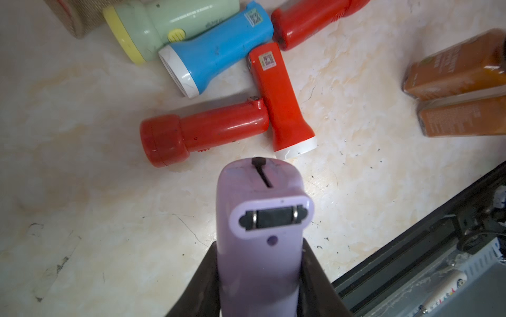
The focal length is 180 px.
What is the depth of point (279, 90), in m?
0.187
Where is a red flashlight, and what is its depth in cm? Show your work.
Location: (173, 136)
Edge pixels: (142, 146), (267, 112)
Span in the image = √((267 - 142)² + (146 - 112)²) = 130 px
Actual span ≈ 12.0 cm
Depth = focal length · actual span / span in the image = 180 · 12.0 / 130 = 16.6 cm
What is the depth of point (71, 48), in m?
0.177
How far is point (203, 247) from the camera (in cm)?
20.7
